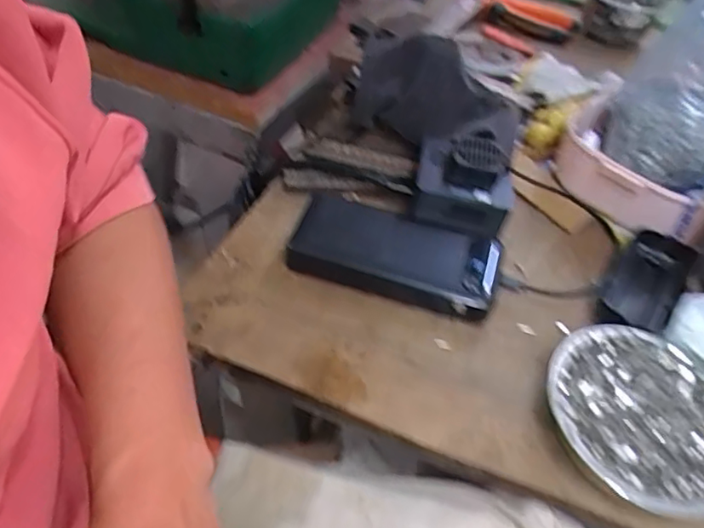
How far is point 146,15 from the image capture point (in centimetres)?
66.8

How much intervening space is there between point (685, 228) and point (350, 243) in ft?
0.86

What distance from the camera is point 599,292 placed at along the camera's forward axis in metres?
0.42

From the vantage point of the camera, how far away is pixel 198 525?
0.766 ft

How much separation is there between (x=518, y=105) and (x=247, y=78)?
286 millimetres

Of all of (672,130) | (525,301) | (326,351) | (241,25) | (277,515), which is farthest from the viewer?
(241,25)

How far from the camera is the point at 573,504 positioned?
34.4 cm

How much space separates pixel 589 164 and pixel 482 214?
0.11 m

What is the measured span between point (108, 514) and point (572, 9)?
823 millimetres

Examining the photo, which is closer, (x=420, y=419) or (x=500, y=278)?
(x=420, y=419)

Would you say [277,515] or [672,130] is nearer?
[277,515]

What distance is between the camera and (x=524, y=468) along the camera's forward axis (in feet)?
1.17

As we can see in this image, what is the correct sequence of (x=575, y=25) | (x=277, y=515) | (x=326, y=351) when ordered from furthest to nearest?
(x=575, y=25)
(x=326, y=351)
(x=277, y=515)

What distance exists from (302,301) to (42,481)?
0.20 m

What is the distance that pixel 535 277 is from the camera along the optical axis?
44.3 cm

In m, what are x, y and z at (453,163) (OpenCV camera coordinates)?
(0.080, -0.079, 0.468)

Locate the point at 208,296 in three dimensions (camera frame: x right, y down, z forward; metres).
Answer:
(-0.102, 0.023, 0.419)

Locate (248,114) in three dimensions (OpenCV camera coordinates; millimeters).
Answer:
(-112, -161, 637)

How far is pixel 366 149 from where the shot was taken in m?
0.53

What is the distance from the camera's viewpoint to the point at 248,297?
1.372 ft

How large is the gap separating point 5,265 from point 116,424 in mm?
85

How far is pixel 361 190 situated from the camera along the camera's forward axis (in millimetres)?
492

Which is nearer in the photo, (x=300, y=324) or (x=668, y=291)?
(x=300, y=324)
